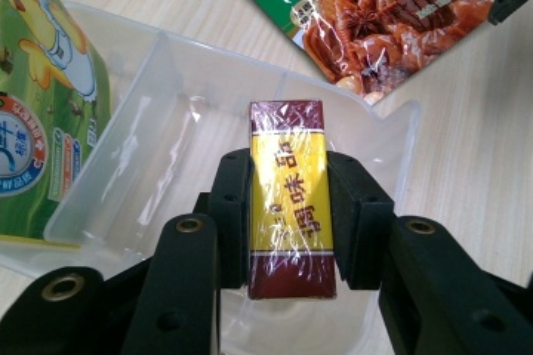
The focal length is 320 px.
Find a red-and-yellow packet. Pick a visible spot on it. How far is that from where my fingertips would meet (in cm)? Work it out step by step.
Where the fingertips would meet: pixel (293, 183), depth ≈ 11.2 cm
Red-and-yellow packet: pixel (292, 258), depth ≈ 9.7 cm
Forward = object depth - fingertip depth = 9.7 - 11.2 = -1.5 cm
Right of the fingertips ≈ -0.1 cm
Down from the fingertips ≈ 2.2 cm
Straight-line distance = √(forward² + right² + down²) = √((-1.5)² + (-0.1)² + 2.2²) = 2.7 cm
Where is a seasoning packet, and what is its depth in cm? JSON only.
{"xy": [30, 95], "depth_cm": 14.4}
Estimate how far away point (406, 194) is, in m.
0.225
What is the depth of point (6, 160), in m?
0.131
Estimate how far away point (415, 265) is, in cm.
6.3
